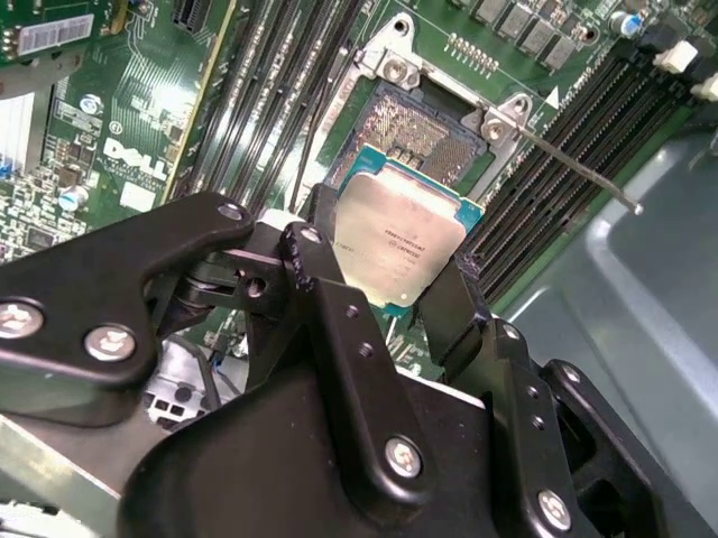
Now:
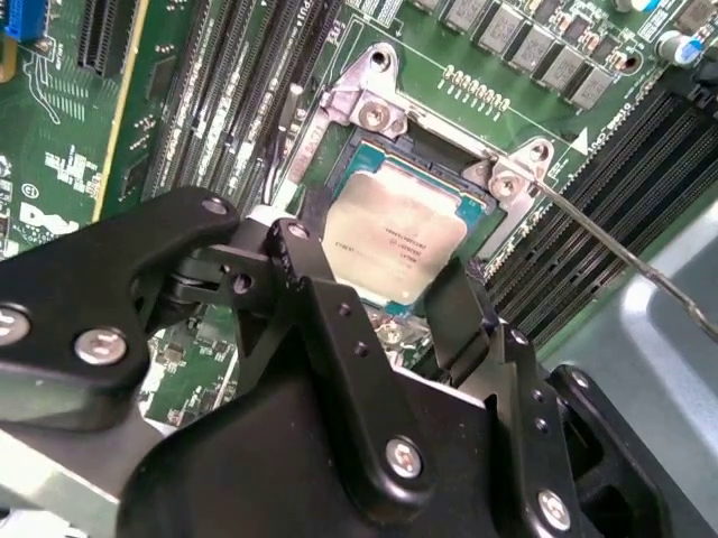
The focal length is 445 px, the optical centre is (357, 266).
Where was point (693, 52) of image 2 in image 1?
[634, 26]
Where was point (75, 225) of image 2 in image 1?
[148, 160]
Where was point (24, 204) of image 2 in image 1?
[109, 139]
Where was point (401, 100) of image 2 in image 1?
[415, 59]
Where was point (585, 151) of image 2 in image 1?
[556, 106]
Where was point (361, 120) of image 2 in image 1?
[385, 73]
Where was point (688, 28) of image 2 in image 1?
[632, 9]
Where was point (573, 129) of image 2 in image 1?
[547, 87]
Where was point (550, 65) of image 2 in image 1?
[528, 34]
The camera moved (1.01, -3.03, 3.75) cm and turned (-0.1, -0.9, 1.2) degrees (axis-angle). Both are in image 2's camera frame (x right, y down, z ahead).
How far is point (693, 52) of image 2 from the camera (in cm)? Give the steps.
In image 1: (634, 26)
Lens distortion: small
Corrected for the turn = (634, 26) rotated by (0.1, 0.9, -1.2) degrees = (639, 17)
Disparity in x = 639 - 693 = -54 px
Pixels from centre = 639 - 357 = 282 px
Depth = (focal length * move right - pixels from centre * move ahead) / disparity = (445 * 1.01 - 282 * 3.75) / (-54) = (449.45 - 1057.5) / (-54) = -608.05 / (-54) = 11.3 cm
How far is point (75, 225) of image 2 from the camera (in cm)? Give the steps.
In image 1: (148, 160)
Lens distortion: small
Corrected for the turn = (148, 160) rotated by (0.1, 0.9, -1.2) degrees = (154, 164)
Disparity in x = 154 - 75 = 79 px
Pixels from centre = 154 - 357 = -203 px
Depth = (focal length * move right - pixels from centre * move ahead) / disparity = (445 * 1.01 - (-203) * 3.75) / 79 = (449.45 - (-761.25)) / 79 = 1210.7 / 79 = 15.3 cm
